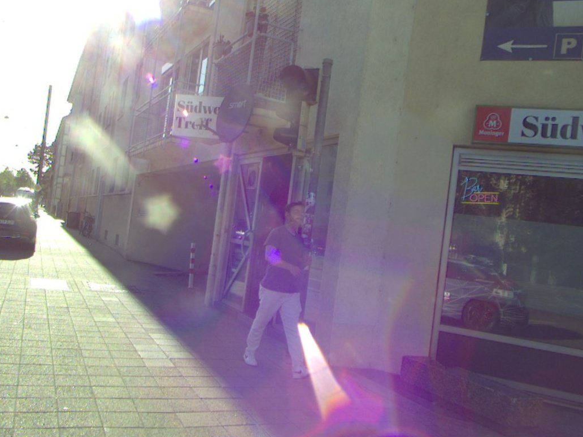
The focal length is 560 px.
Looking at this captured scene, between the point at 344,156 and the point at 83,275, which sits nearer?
the point at 344,156

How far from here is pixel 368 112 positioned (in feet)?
21.6

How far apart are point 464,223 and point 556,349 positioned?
157 cm

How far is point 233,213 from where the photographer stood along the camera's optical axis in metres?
9.75

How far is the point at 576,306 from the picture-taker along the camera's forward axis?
629 cm

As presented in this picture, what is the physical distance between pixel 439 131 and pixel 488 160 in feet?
2.02

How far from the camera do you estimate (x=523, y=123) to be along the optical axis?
637cm

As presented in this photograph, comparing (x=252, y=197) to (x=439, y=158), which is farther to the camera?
(x=252, y=197)

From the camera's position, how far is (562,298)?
20.8 feet

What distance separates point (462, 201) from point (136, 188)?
12.4 m

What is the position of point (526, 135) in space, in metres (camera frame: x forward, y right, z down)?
(6.33, 2.49, -0.85)

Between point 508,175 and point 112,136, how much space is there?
20.3 meters

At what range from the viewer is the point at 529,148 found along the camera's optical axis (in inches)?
253

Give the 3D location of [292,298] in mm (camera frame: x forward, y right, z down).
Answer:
(5922, -8, 808)

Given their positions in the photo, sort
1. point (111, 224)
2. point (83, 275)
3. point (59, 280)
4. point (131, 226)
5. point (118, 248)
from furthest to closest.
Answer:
point (111, 224) → point (118, 248) → point (131, 226) → point (83, 275) → point (59, 280)

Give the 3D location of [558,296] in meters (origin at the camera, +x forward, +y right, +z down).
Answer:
(6.35, 2.81, 0.80)

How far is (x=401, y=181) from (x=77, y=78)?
174 feet

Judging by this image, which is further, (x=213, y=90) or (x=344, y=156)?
(x=213, y=90)

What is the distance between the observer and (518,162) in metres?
6.47

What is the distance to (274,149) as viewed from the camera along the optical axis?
8501 millimetres

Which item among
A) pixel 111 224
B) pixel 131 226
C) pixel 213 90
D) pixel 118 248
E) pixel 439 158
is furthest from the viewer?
pixel 111 224

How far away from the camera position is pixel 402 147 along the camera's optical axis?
22.5 ft

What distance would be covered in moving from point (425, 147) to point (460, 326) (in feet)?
6.59
